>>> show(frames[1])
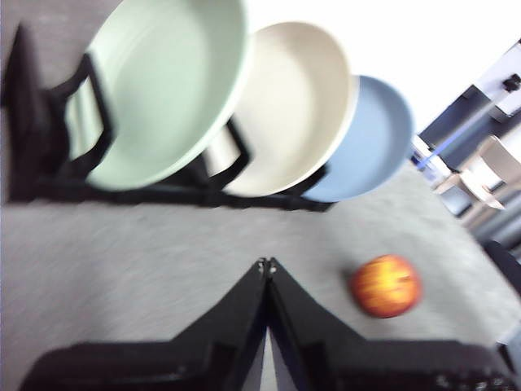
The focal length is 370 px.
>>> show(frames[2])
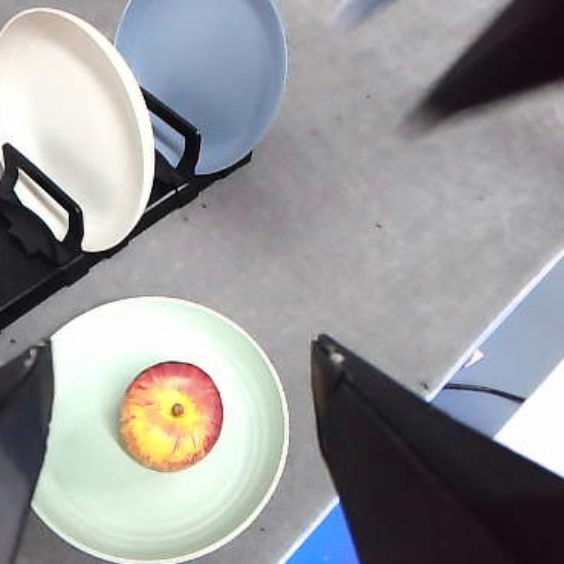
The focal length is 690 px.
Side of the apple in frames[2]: left.
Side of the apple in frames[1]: right.
